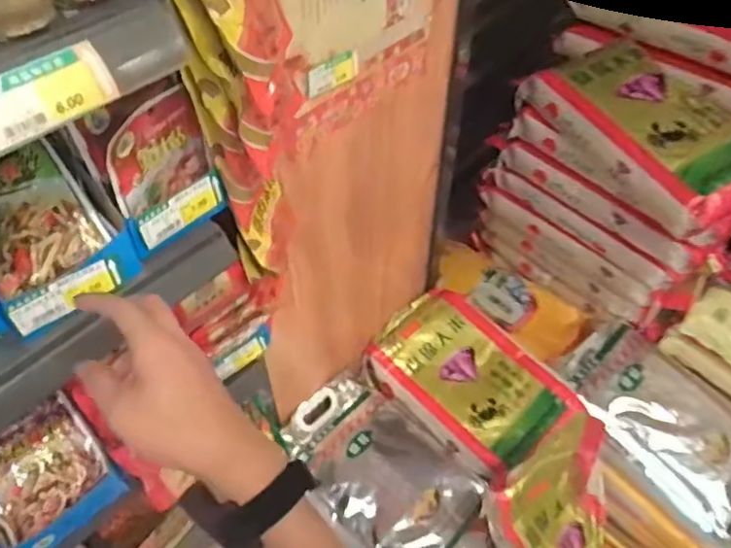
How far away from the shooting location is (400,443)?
113.8 centimetres

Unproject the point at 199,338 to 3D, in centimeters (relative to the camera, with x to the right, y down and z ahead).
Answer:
(-16.8, 6.6, 59.8)

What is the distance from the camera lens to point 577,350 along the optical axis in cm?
133.2

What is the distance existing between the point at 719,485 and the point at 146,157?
123.1cm

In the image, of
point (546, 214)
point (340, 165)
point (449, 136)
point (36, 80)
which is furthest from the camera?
point (546, 214)

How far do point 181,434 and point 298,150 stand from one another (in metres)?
0.482

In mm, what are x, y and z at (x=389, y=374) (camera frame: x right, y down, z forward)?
(49, 209, 1230)

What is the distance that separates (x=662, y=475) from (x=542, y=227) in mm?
600

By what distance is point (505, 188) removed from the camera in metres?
1.461

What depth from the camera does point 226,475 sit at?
352 mm

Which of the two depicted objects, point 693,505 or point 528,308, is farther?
point 528,308

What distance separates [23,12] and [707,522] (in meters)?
1.323

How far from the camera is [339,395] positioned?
1221mm

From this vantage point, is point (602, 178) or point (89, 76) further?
point (602, 178)

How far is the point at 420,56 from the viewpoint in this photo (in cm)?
84.8

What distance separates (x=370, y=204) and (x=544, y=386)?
0.531 metres

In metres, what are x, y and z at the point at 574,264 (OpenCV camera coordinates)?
(0.493, -0.022, 1.406)

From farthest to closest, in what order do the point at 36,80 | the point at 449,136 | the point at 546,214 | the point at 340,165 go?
the point at 546,214, the point at 449,136, the point at 340,165, the point at 36,80

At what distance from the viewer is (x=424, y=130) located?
951 mm

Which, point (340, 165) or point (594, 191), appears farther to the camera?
point (594, 191)

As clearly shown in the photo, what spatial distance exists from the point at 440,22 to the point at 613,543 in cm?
119.0

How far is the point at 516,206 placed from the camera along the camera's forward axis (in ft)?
4.857

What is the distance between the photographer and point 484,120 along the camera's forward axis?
7.636 feet
